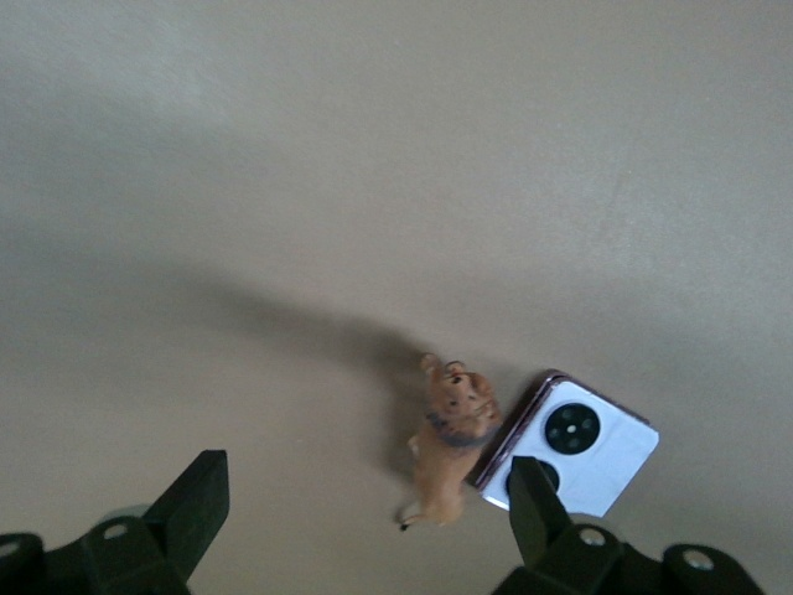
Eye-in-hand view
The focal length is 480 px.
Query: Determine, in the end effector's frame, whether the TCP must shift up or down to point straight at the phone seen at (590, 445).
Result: Down
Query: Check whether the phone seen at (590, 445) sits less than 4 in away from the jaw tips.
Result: No
